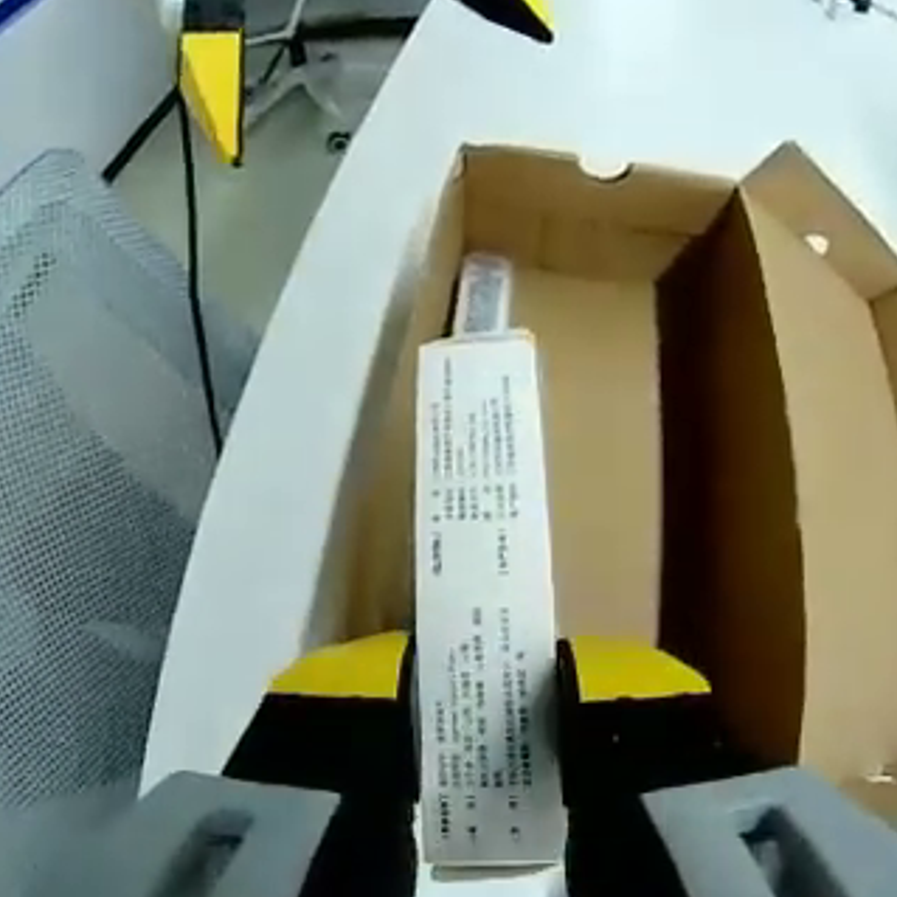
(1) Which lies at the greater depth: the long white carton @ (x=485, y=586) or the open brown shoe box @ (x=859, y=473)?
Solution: the open brown shoe box
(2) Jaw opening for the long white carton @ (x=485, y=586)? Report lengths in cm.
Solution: 2.6 cm
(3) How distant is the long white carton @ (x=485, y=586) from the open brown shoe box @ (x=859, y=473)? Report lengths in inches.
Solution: 8.6 in
